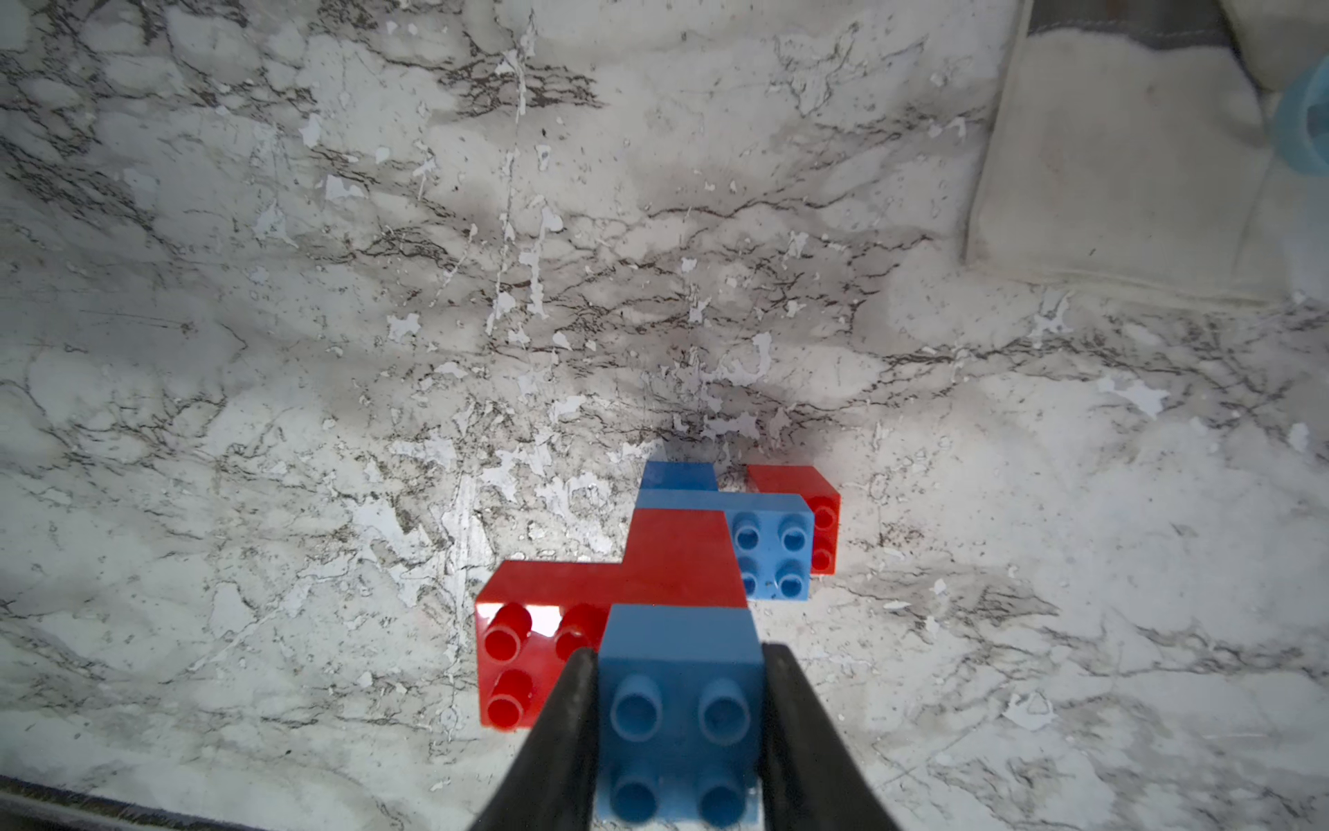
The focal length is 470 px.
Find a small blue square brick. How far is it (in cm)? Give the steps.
Location: (666, 474)
Opposite edges: (643, 475), (716, 477)
Span in pixels = sqrt((716 - 643)^2 + (477 - 475)^2) = 73 px
True span: about 3.3 cm
Depth = focal length * true span / span in pixels = 470 * 3.3 / 73 = 21.2 cm
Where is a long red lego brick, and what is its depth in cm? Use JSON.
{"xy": [800, 480], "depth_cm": 20.7}
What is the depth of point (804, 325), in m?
0.210
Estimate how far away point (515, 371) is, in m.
0.216
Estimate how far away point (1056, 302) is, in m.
0.207
